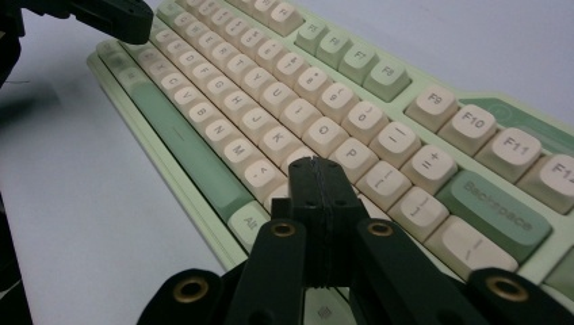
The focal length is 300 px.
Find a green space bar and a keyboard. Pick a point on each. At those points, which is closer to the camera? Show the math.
Green space bar: pixel (224, 191), depth ≈ 14.3 cm
Keyboard: pixel (252, 90), depth ≈ 17.3 cm
Comparison: 14.3 < 17.3
Answer: green space bar
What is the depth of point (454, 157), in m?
0.13
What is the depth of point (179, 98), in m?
0.18
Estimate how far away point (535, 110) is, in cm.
13.6
